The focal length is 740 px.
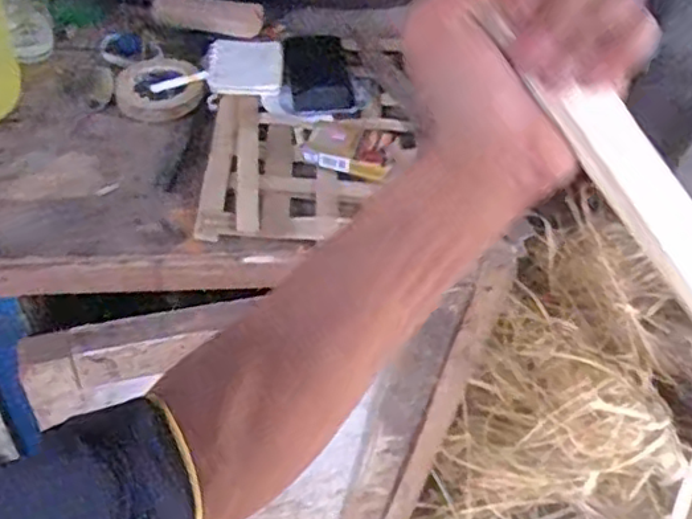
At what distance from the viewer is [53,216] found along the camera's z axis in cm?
66.8

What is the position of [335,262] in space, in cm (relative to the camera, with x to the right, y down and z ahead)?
(-0.5, 0.1, 31.1)

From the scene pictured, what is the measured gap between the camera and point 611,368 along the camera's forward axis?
1.232 meters

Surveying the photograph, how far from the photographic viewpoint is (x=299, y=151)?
74.0cm

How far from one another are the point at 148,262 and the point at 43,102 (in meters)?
0.244

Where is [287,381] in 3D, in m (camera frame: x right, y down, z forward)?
(-0.025, 0.051, 0.313)

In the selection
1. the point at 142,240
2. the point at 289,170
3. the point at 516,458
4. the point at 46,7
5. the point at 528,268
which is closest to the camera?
the point at 142,240

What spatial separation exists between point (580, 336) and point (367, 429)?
50.8cm

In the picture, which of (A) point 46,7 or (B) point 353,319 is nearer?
(B) point 353,319

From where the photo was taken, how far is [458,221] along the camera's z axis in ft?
0.966

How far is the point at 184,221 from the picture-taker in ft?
2.220

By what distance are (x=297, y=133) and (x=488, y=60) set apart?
0.502 metres

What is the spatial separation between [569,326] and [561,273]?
0.141 metres

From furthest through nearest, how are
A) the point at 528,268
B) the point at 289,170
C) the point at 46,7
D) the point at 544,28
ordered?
1. the point at 528,268
2. the point at 46,7
3. the point at 289,170
4. the point at 544,28

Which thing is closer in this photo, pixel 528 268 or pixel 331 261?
pixel 331 261

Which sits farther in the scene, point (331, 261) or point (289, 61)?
point (289, 61)

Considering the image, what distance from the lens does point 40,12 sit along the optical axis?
82.6cm

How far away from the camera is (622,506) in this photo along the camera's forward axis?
1306 millimetres

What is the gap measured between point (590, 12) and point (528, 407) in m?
0.992

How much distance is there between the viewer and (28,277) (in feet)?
2.100

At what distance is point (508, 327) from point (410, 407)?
0.404m

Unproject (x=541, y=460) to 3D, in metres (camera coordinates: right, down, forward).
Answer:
(0.308, 0.319, 1.222)

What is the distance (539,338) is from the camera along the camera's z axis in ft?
4.109
